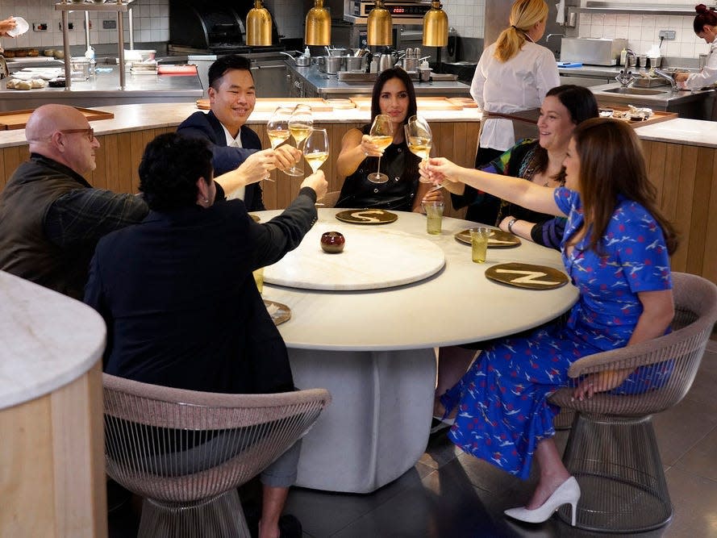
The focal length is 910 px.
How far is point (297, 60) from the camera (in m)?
9.102
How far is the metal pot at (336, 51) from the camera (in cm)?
849.2
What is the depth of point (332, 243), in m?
3.121
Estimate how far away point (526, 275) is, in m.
2.955
